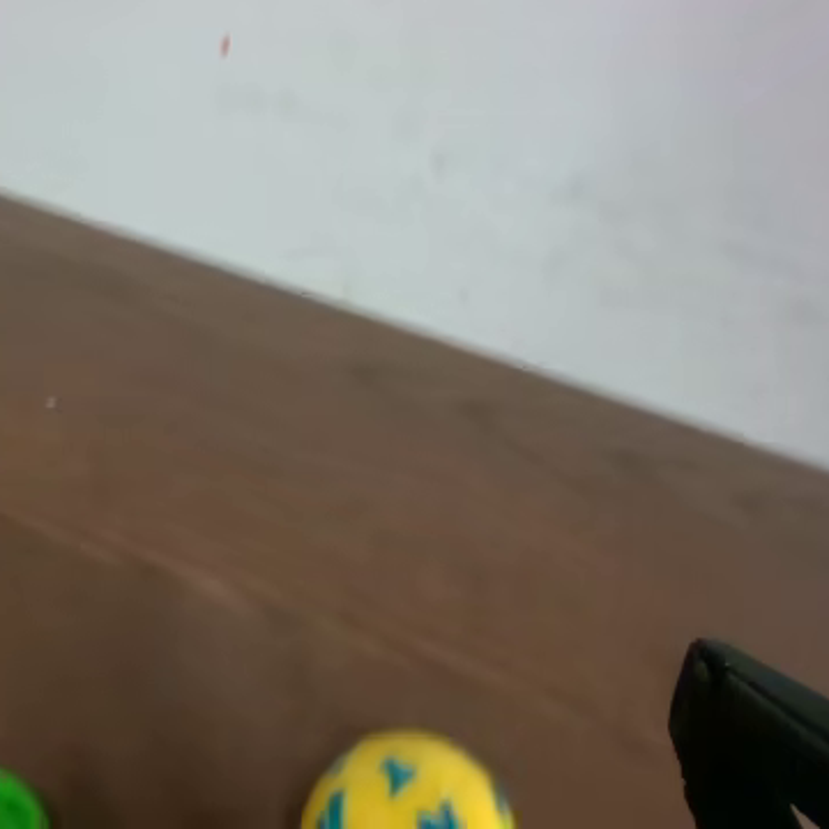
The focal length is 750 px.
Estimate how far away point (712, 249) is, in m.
0.539
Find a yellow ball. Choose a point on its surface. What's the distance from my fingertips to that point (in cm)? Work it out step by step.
Where the fingertips would meet: pixel (300, 679), depth ≈ 9.5 cm
Yellow ball: pixel (406, 784), depth ≈ 20.3 cm
Ahead = object depth - fingertip depth = 20.3 - 9.5 = 10.8 cm
Right of the fingertips ≈ 2.8 cm
Down from the fingertips ≈ 6.7 cm
Straight-line distance = sqrt(ahead^2 + right^2 + down^2) = sqrt(10.8^2 + 2.8^2 + 6.7^2) = 13.0 cm
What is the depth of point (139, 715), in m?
0.270
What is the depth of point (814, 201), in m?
0.512
